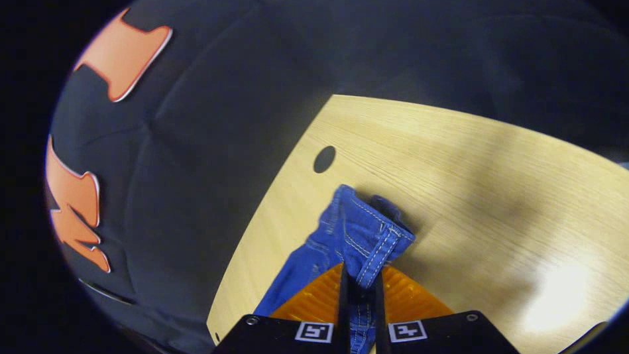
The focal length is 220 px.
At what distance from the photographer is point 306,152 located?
0.40 meters

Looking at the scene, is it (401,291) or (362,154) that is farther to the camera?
(362,154)

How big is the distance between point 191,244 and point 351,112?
45.9 cm

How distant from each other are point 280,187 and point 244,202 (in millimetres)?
91

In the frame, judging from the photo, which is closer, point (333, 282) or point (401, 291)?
point (401, 291)

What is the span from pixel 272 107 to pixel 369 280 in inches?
13.62

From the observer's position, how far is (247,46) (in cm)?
27.6

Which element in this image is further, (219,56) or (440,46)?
(440,46)

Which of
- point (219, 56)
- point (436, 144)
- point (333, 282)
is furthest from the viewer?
point (219, 56)

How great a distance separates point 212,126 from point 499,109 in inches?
26.54

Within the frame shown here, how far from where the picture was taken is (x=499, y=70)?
292 millimetres

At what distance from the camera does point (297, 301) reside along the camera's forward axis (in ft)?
0.31

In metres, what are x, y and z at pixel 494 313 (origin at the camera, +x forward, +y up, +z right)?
(0.082, -0.121, 0.126)

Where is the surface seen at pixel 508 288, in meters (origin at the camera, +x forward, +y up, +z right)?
(0.085, -0.098, 0.137)

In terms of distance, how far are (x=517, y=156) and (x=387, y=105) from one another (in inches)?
8.27

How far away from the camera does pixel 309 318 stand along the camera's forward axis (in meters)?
0.08

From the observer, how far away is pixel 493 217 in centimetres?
12.4

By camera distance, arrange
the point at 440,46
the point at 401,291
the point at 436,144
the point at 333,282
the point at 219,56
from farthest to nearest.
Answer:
the point at 440,46 → the point at 219,56 → the point at 436,144 → the point at 333,282 → the point at 401,291

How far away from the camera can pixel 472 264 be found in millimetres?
120

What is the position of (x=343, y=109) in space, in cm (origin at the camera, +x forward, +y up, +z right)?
(37.2, 14.1, 5.0)

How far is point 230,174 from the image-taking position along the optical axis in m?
0.38

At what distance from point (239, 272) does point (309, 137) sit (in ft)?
1.23

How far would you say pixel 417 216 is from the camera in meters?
0.18
